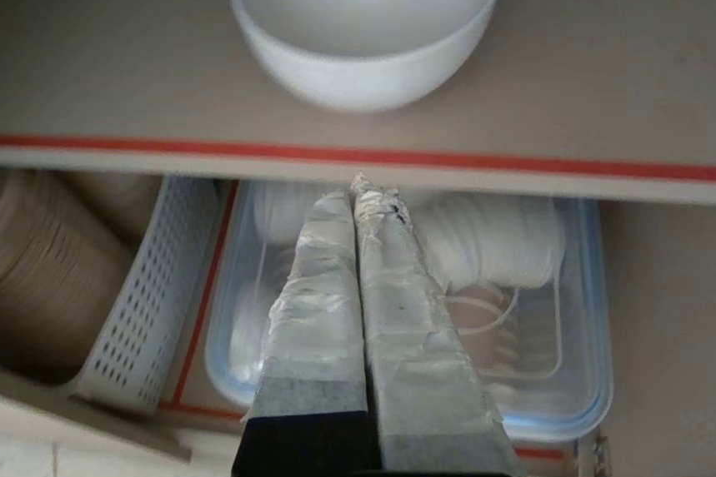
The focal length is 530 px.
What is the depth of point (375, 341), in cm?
8.4
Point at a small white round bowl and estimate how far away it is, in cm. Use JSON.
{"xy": [363, 3], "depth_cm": 29.4}
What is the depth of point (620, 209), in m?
0.432
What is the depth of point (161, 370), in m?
0.625
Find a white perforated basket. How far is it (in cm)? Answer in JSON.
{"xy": [119, 380], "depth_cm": 52.9}
